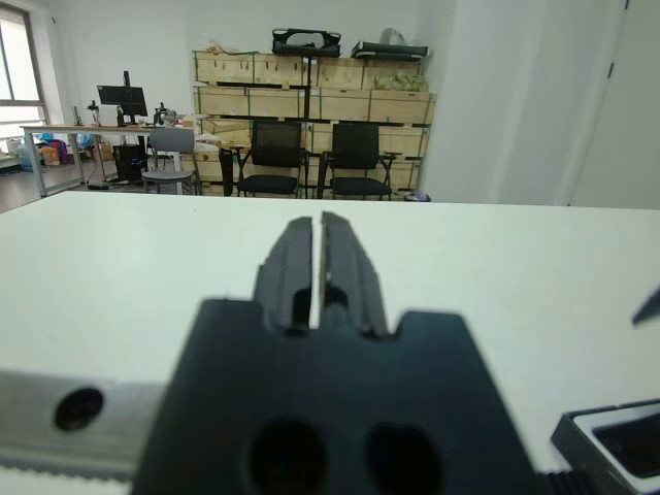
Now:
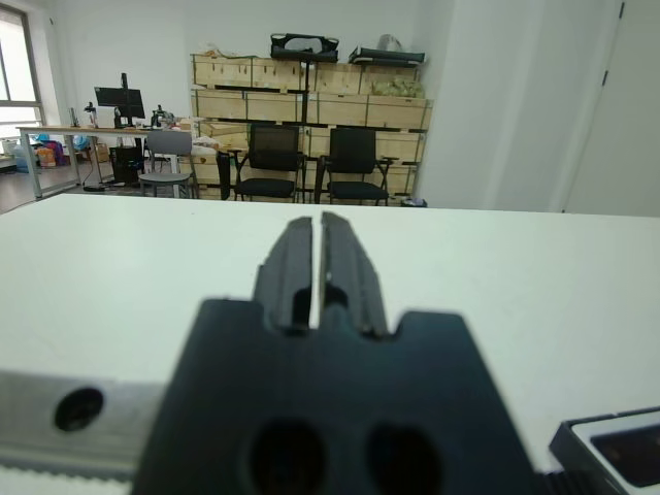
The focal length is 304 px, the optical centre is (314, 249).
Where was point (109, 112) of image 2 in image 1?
[112, 111]
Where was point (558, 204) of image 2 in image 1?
[563, 198]
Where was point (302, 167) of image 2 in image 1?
[305, 163]
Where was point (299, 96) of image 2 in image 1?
[301, 92]
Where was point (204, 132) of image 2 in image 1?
[207, 129]
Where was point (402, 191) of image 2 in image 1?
[405, 186]
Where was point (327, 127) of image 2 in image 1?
[329, 122]
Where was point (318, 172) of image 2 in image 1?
[320, 168]
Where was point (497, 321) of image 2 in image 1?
[499, 314]
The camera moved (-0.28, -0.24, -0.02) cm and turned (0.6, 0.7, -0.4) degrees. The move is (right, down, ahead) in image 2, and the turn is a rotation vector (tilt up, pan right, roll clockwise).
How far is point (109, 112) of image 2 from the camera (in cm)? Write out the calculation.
Match in image 1: (112, 111)
Lens distortion: small
Without the rotation = (112, 111) rotated by (-0.6, -0.7, 0.4) degrees = (109, 112)
Parallax in x = 109 − 109 = 0 px, too small to triangulate
Estimated depth ≈ 306.8 cm
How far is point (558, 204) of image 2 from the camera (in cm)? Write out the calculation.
Match in image 1: (563, 198)
Lens distortion: small
Without the rotation = (563, 198) rotated by (-0.6, -0.7, 0.4) degrees = (557, 203)
Parallax in x = 557 − 558 = -1 px, too small to triangulate
Estimated depth ≈ 244.2 cm
